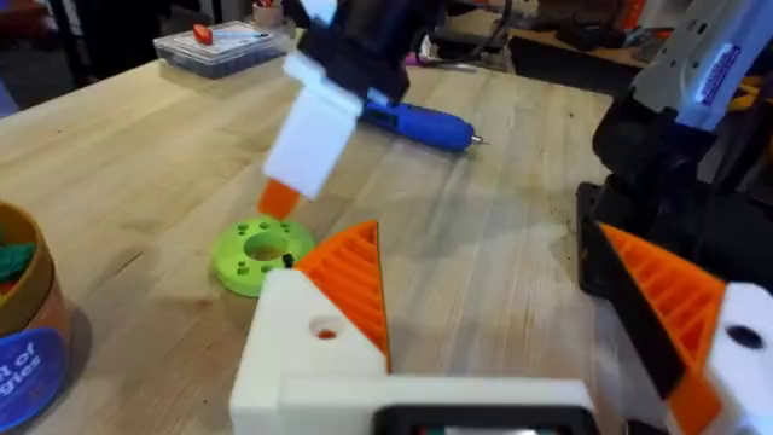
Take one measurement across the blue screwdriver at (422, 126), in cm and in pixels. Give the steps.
Real size ≈ 4.3 cm
Edge pixels: (418, 140), (428, 109)
Size in the image = √((428 - 418)² + (140 - 109)²) = 33 px
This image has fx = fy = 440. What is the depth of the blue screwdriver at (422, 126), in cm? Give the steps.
Depth = focal length × real size / size in the image = 440 × 4.3 / 33 = 57.3 cm
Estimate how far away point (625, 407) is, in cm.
32.2
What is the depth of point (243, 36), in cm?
78.1
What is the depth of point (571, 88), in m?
0.870
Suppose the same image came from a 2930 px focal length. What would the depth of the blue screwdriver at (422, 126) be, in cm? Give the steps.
Depth = focal length × real size / size in the image = 2930 × 4.3 / 33 = 381.8 cm
